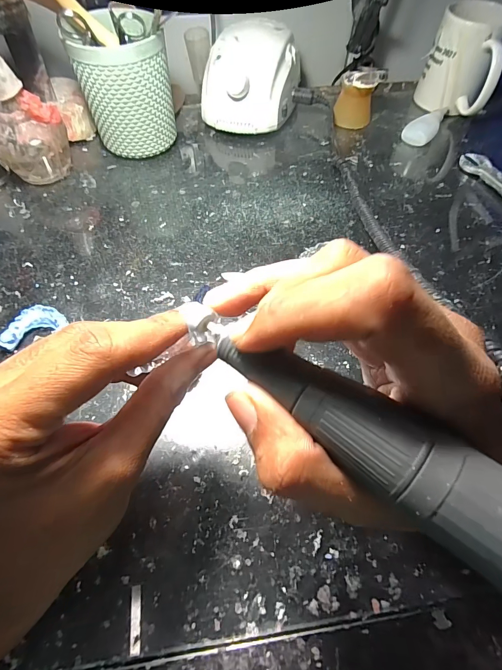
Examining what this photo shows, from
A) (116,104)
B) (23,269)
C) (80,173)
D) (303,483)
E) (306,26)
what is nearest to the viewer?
(303,483)

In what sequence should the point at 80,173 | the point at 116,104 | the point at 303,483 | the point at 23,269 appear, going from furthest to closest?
the point at 80,173
the point at 116,104
the point at 23,269
the point at 303,483

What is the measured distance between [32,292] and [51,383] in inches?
9.23

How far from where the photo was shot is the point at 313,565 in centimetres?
20.1

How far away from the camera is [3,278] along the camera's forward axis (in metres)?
0.308

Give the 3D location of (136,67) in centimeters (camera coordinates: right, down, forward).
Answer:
(-10.8, -25.3, 32.5)

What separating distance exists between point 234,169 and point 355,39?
0.768ft

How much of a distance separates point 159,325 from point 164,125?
345 mm

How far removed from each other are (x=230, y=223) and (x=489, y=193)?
0.936 ft

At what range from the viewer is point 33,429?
10.9 cm

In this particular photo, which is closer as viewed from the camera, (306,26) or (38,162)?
(38,162)

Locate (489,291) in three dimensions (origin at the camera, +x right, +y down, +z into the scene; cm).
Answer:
(21.4, -3.9, 30.8)

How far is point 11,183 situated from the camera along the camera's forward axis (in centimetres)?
37.5

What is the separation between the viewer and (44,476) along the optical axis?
0.384 feet

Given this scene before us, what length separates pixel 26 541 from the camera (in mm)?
122

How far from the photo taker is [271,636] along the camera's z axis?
186mm

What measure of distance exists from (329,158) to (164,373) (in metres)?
0.369

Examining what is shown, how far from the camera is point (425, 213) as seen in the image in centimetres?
36.1

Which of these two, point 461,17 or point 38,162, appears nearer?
point 38,162

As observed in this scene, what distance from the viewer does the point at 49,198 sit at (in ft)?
1.202

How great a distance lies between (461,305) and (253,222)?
0.688 feet

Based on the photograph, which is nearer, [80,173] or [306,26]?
[80,173]

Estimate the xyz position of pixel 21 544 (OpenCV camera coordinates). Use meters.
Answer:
(-0.081, 0.074, 0.122)
